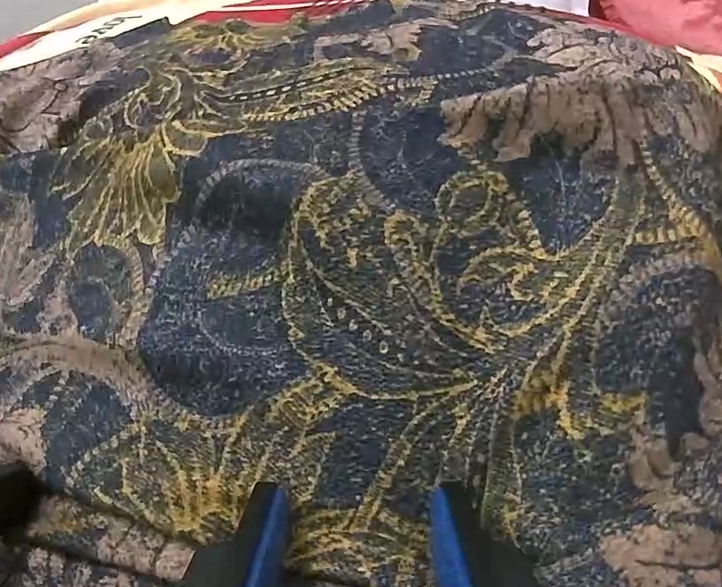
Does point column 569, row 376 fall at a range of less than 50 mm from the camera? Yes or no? No
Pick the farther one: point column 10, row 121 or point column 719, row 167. point column 10, row 121
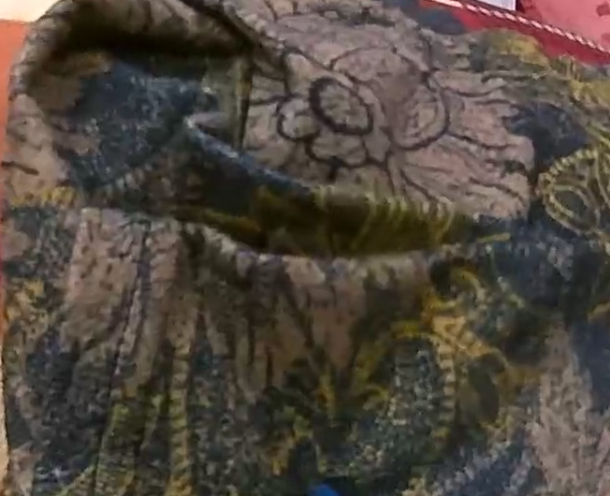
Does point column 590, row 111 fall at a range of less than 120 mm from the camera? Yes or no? No
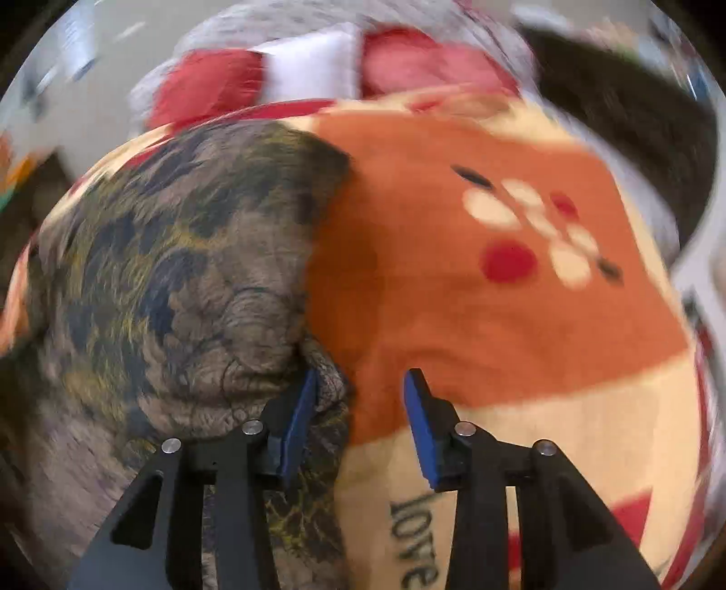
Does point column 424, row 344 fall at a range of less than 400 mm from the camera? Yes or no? Yes
